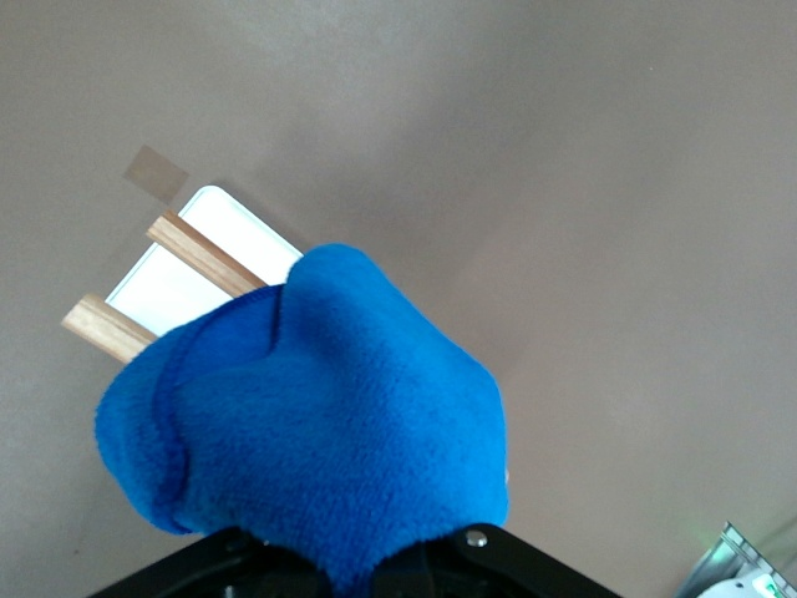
Prompt: At what distance from the camera does the rods at (198, 251) appear?
[a] 142 mm
[b] 97 mm
[c] 66 mm
[d] 207 mm
Response: [d] 207 mm

Prompt: Let's figure out how wide the towel at (323, 425) is.
[a] 92 mm
[b] 171 mm
Response: [a] 92 mm

Prompt: the depth at the towel at (323, 425)?
[a] 232 mm
[b] 105 mm
Response: [b] 105 mm

